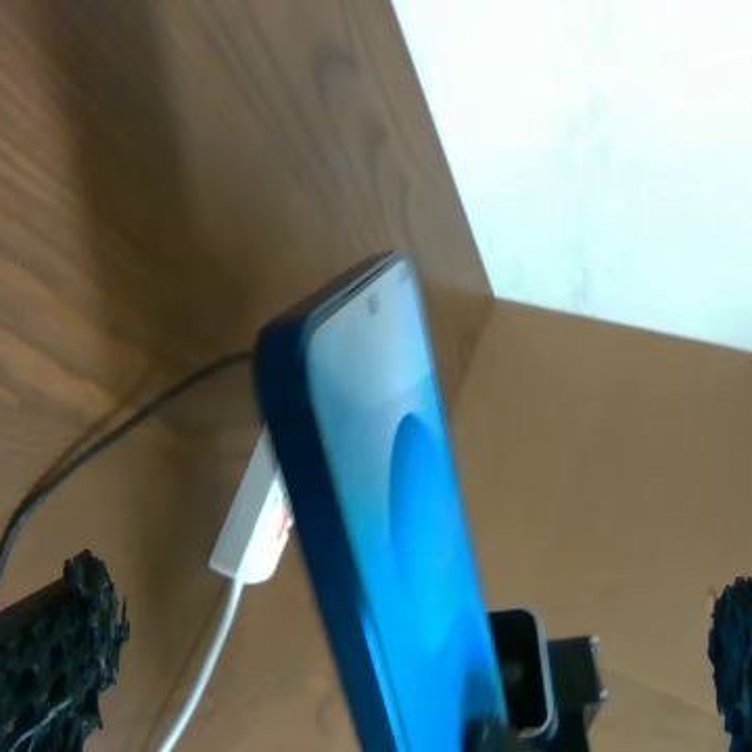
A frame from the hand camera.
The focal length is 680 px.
**Question:** Were the two exactly the same model, which would appear bigger in this gripper's view, the white adapter at [255, 533] or the phone at [343, 358]?
**Answer:** the phone

**Question:** Suppose the white adapter at [255, 533] gets nudged to the left in the picture; would it end up more centred?
**Answer:** no

